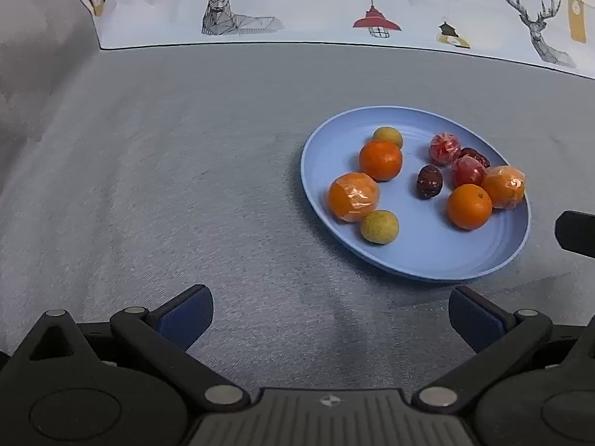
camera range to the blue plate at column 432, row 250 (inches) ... 11
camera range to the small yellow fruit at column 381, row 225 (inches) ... 10
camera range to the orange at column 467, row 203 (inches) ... 11
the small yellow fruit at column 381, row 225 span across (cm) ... 3
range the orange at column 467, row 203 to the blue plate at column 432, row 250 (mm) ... 48
